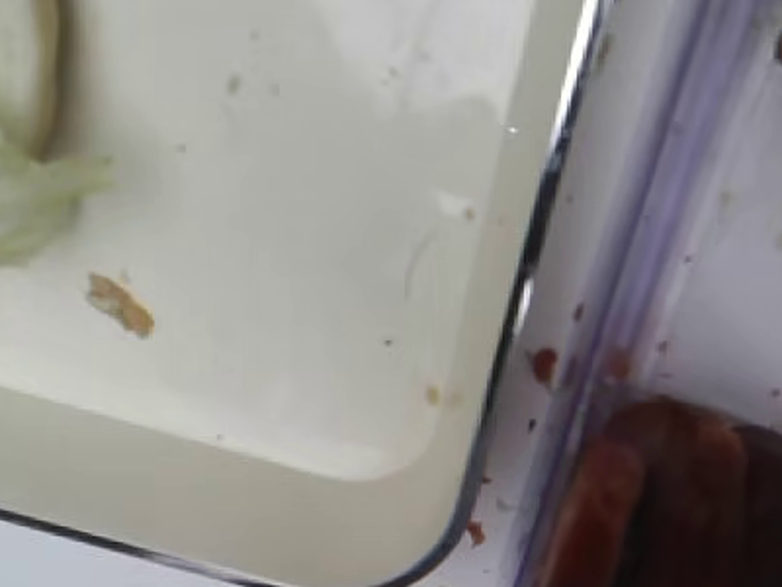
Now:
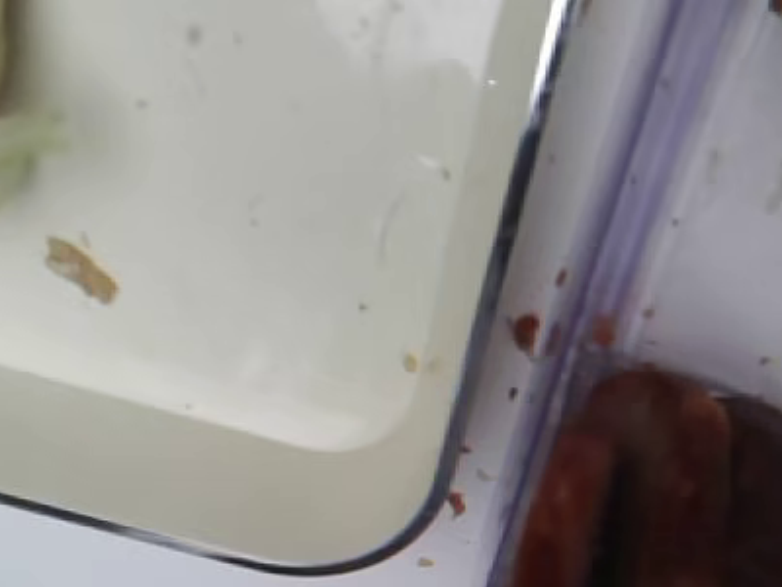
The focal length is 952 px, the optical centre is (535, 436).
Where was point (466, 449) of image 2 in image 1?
[486, 479]
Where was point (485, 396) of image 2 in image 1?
[506, 427]
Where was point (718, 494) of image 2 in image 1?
[730, 518]
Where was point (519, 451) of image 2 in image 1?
[536, 480]
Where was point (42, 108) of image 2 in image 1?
[89, 151]
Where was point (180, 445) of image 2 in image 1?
[210, 473]
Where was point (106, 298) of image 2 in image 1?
[143, 332]
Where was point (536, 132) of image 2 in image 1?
[555, 173]
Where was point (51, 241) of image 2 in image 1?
[93, 278]
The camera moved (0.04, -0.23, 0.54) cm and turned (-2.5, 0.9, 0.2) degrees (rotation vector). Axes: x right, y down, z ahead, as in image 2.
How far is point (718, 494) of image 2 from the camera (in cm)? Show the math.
Match in image 1: (730, 518)
Lens distortion: small
With the camera's turn undone = (730, 518) rotated by (2.5, -0.9, -0.2) degrees = (714, 475)
Parallax in y = 475 - 494 = -19 px
Pixels from centre = 475 - 436 = 39 px
Depth = (focal length * move down - pixels from centre * move ahead) / parallax = (952 * (-0.23) - 39 * 0.54) / (-19) = (-218.96 - 21.06) / (-19) = -240.02 / (-19) = 12.6 cm
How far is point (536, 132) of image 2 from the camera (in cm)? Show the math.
Match in image 1: (555, 173)
Lens distortion: small
With the camera's turn undone = (555, 173) rotated by (2.5, -0.9, -0.2) degrees = (539, 128)
Parallax in y = 128 - 132 = -4 px, too small to triangulate
Depth ≈ 12.3 cm
